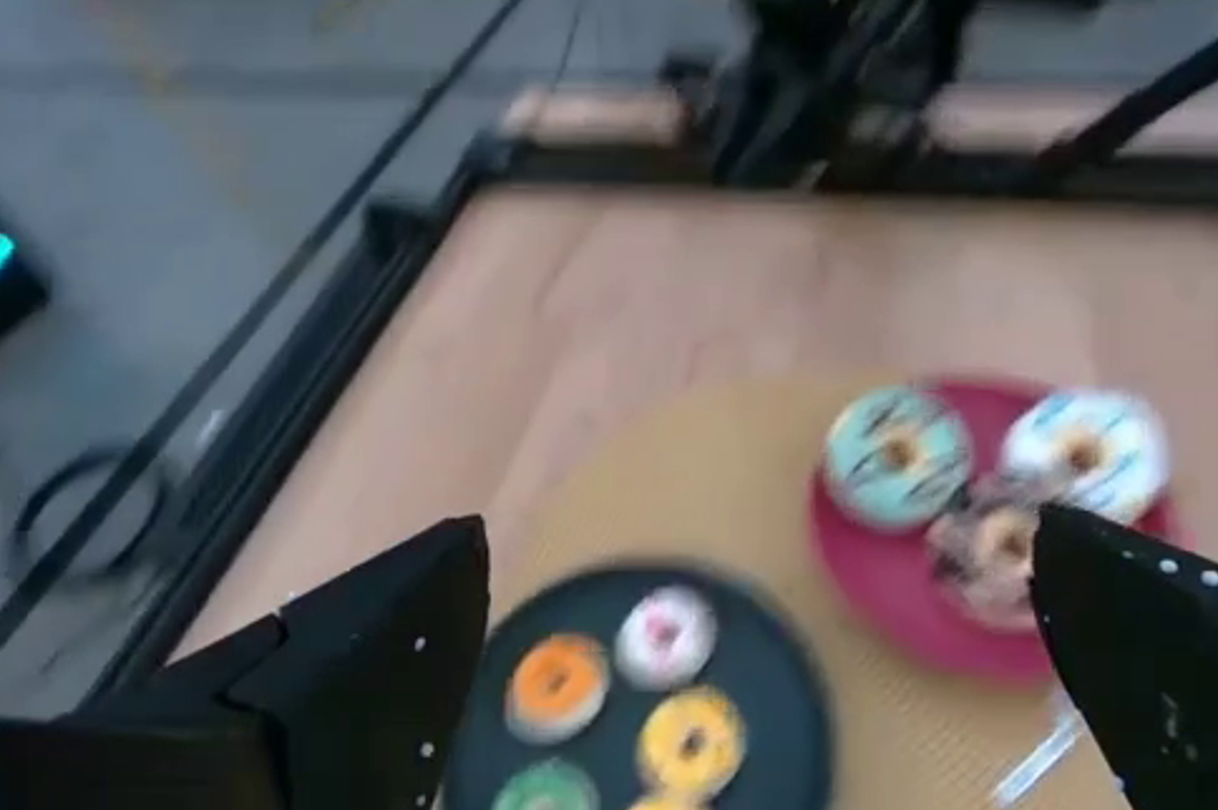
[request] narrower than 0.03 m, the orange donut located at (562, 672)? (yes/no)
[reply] No.
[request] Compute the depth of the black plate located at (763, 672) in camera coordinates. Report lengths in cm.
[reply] 42.7
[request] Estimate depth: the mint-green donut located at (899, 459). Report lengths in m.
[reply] 0.474
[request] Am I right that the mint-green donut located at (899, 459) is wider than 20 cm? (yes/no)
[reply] No.
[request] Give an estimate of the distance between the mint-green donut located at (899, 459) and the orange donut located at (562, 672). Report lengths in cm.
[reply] 22.3
